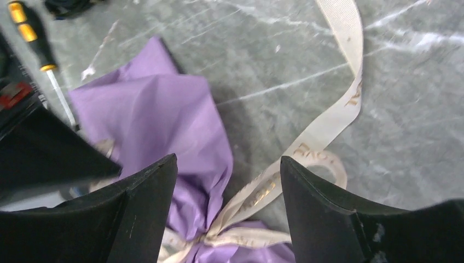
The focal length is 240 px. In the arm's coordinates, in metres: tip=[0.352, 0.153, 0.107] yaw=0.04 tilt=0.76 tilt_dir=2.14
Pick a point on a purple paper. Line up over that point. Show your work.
Purple paper: pixel (145, 107)
Going straight down, the gripper lands at: (274, 128)
Gap right in the picture ≈ -0.113 m
Gap up in the picture ≈ 0.022 m
Picture right, in the arm's axes = (cos(yaw), sin(yaw)) = (cos(0.04), sin(0.04)) = (0.999, 0.040)
Picture up, in the arm's axes = (-sin(yaw), cos(yaw)) = (-0.040, 0.999)
Move = gap right × picture right + gap up × picture up = -0.113 × (0.999, 0.040) + 0.022 × (-0.040, 0.999) = (-0.114, 0.017) m
New position = tip + move = (0.352, 0.153) + (-0.114, 0.017) = (0.238, 0.170) m
Distance to move = √((-0.114)² + 0.017²) = 0.115 m
Lined up to begin with (within 0.02 m)? 0.115 ≥ 0.02, so no
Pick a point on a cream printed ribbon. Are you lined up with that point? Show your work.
Cream printed ribbon: pixel (261, 191)
Going straight down, the gripper lands at: (274, 128)
Gap right in the picture ≈ -0.011 m
Gap up in the picture ≈ -0.071 m
Picture right, in the arm's axes = (cos(yaw), sin(yaw)) = (cos(0.04), sin(0.04)) = (0.999, 0.040)
Picture up, in the arm's axes = (-sin(yaw), cos(yaw)) = (-0.040, 0.999)
Move = gap right × picture right + gap up × picture up = -0.011 × (0.999, 0.040) + (-0.071) × (-0.040, 0.999) = (-0.008, -0.071) m
New position = tip + move = (0.352, 0.153) + (-0.008, -0.071) = (0.344, 0.082) m
Distance to move = √((-0.008)² + (-0.071)²) = 0.071 m
Lined up (within 0.02 m)? 0.071 ≥ 0.02, so no
